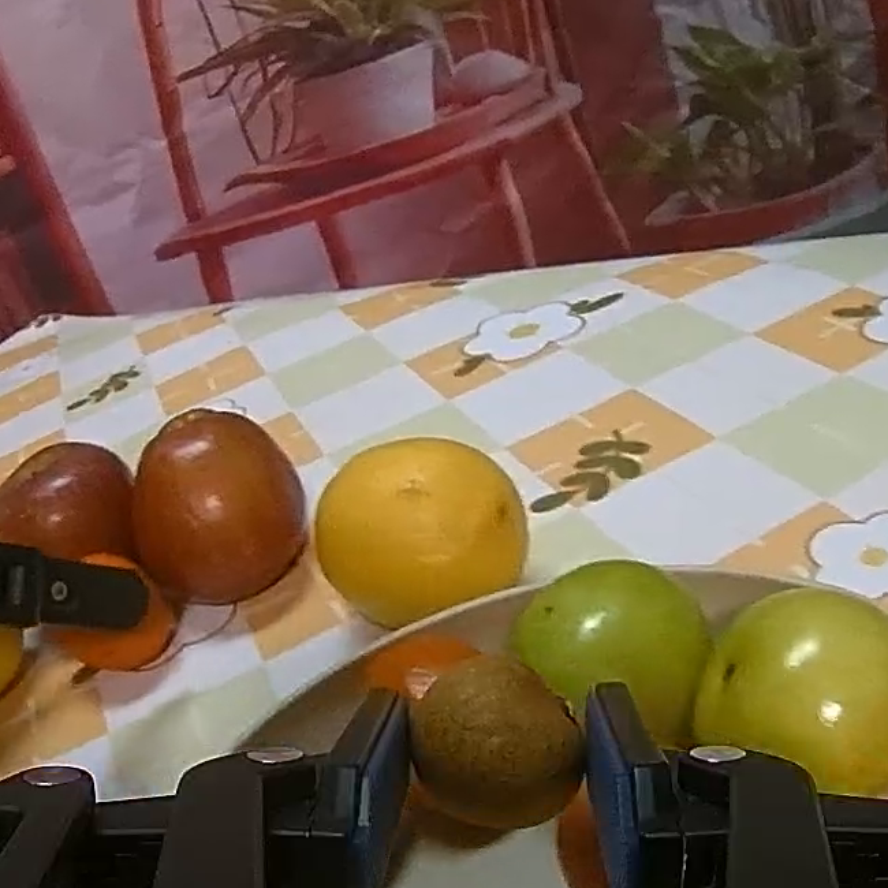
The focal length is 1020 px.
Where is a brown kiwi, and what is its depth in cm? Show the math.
Pixel: (493, 745)
Endpoints: (433, 682), (555, 815)
Span in the image = √((555 - 433)² + (815 - 682)²) = 180 px
True span ≈ 2.5 cm
Depth = focal length · true span / span in the image = 1020 · 2.5 / 180 = 14.2 cm
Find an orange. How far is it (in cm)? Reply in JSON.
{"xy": [145, 640], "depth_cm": 31.2}
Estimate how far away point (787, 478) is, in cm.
31.3
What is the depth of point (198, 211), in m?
0.948
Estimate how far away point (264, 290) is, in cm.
100.7
